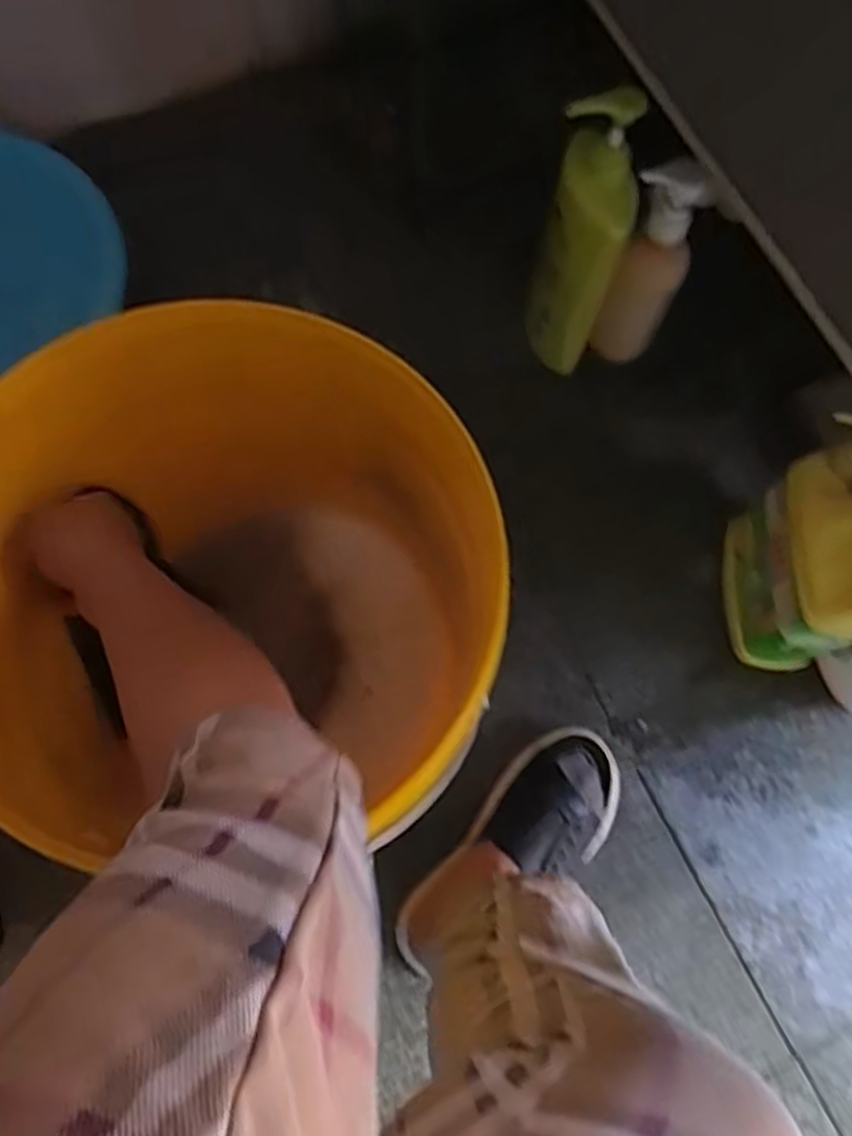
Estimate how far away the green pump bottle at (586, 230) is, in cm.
72.2
